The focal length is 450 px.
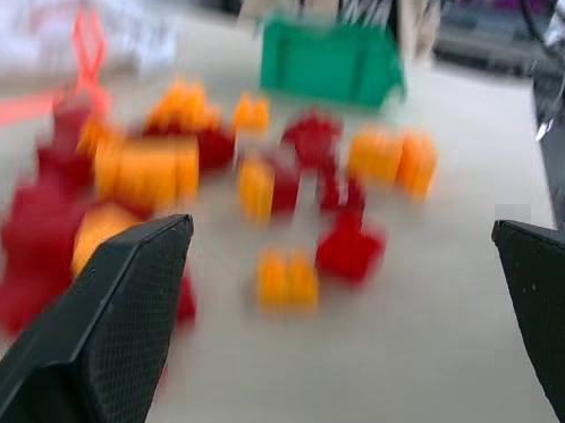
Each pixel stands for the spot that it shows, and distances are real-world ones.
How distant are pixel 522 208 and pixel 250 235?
0.708 feet

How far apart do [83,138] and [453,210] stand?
0.838 ft

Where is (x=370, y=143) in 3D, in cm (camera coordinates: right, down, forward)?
(6.7, -5.2, 33.4)

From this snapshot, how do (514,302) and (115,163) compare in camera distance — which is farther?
(115,163)

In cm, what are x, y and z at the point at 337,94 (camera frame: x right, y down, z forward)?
(6.2, -13.2, 49.9)

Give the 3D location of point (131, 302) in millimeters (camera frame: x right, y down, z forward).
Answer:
(-23, 14, 69)

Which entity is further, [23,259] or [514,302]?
[23,259]

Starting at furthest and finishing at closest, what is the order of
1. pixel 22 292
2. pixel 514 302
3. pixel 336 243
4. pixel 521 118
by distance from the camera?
pixel 521 118 → pixel 336 243 → pixel 22 292 → pixel 514 302

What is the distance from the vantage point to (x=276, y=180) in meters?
0.272

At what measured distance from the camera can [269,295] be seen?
0.216 metres

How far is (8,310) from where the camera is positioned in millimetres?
184

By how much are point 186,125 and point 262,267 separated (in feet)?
0.484

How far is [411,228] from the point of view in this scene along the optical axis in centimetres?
28.9

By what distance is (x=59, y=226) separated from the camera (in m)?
0.206

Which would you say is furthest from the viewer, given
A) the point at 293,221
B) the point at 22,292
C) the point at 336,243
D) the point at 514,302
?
the point at 293,221

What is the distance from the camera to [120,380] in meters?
0.066

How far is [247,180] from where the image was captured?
0.906 feet

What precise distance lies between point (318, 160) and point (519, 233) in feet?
0.813

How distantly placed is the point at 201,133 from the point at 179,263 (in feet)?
0.784

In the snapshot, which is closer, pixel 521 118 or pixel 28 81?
pixel 28 81

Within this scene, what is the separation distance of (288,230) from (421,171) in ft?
0.378

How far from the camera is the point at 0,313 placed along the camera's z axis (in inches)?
7.20

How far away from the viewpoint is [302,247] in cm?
25.9
